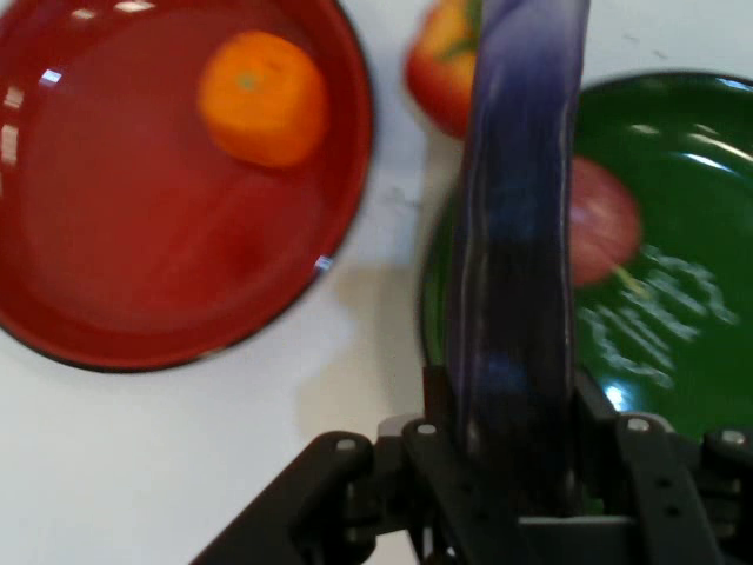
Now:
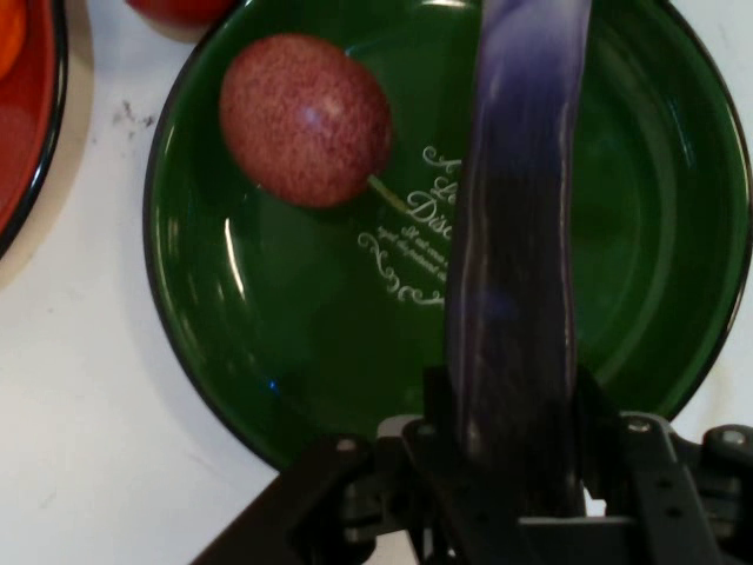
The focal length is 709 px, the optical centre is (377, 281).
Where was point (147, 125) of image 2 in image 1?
[411, 207]
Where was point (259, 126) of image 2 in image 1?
hidden
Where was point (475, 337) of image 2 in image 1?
moved
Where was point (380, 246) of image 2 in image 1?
[603, 323]
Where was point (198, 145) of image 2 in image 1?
hidden
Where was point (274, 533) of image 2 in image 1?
on the gripper
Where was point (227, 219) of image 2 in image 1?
hidden
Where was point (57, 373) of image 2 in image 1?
[319, 402]
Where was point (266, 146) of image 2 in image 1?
hidden
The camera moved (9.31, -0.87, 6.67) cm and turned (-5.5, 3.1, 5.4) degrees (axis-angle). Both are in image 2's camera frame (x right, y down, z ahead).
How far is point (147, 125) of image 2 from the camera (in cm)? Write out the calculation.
Match in image 1: (411, 207)
Lens distortion: small
Without the rotation = (411, 207) rotated by (5.5, -3.1, -5.4) degrees = (362, 136)
Parallax in x = 362 − 147 = 215 px
Pixels from centre = 362 − 377 = -15 px
Depth = (focal length × move right − pixels from centre × move ahead) / parallax = (709 × 9.31 − (-15) × 6.67) / 215 = (6600.79 − (-100.05)) / 215 = 6700.84 / 215 = 31.2 cm
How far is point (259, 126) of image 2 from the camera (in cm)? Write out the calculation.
Match in image 1: hidden, so can't triangulate
Depth ≈ 25.4 cm
